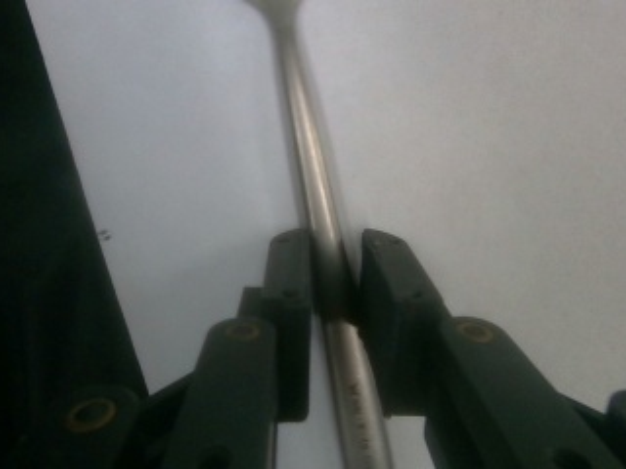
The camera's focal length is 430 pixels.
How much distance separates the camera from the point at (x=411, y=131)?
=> 10.7 centimeters
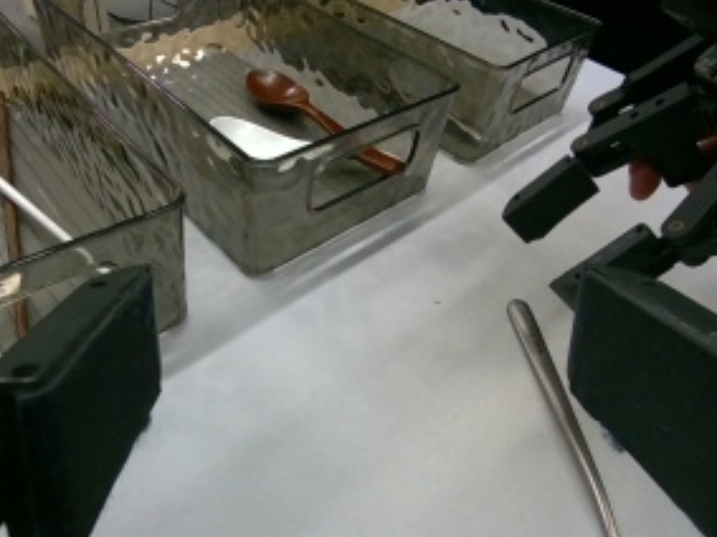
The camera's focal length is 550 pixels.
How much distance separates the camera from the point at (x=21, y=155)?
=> 33.3 centimeters
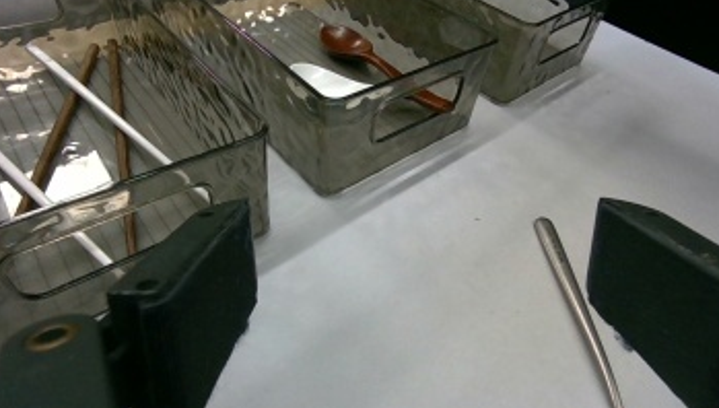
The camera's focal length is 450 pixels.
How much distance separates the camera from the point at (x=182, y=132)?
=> 32.3 centimeters
